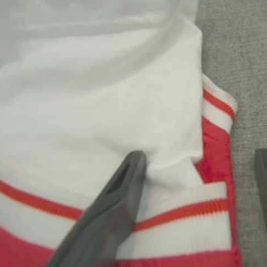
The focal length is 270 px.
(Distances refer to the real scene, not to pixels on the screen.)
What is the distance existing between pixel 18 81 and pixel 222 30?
0.105 metres

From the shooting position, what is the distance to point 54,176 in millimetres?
111

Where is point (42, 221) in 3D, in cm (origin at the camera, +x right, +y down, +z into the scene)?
(-3.0, 3.0, 10.0)

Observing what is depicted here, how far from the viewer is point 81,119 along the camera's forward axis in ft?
0.399

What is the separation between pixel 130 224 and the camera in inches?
3.49

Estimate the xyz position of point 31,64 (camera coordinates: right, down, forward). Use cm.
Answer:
(-4.7, -3.2, 13.9)

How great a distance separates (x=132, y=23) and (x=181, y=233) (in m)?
0.099

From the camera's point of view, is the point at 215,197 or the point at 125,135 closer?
the point at 215,197

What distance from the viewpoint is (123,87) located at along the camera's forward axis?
0.419 ft

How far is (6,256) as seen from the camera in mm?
100

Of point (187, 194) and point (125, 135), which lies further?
point (125, 135)

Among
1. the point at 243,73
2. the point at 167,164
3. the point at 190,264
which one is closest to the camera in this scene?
the point at 190,264

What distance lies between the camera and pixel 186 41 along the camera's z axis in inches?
5.07

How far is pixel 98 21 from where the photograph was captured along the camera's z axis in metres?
0.137

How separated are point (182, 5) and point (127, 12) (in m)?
0.026

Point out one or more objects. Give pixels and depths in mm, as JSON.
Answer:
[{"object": "white sleeve", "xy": [66, 103], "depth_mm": 131}]

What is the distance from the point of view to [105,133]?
11.3 centimetres
